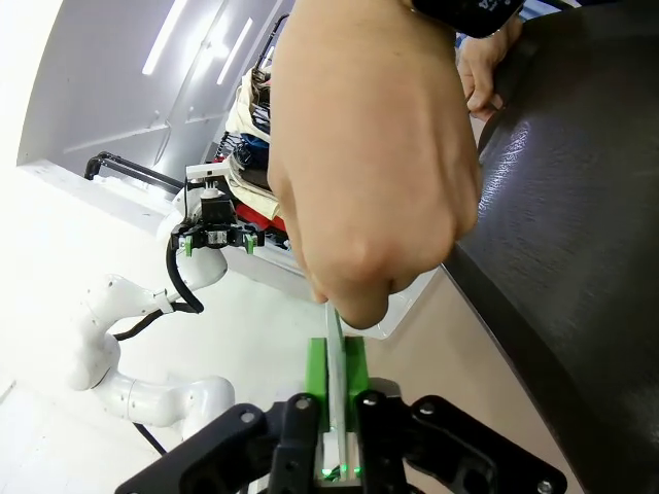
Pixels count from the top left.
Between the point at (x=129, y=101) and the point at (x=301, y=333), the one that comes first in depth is the point at (x=301, y=333).
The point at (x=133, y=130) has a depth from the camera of 2.94 m.
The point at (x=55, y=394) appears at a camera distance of 2.19 m.
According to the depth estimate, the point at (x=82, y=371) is 0.67 m from the camera.
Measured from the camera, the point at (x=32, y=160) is 1.63 m away.
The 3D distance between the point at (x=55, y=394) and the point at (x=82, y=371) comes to 2.37 m.
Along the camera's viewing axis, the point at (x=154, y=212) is 1.89 m out.
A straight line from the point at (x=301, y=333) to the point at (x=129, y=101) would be 2.37 m long.
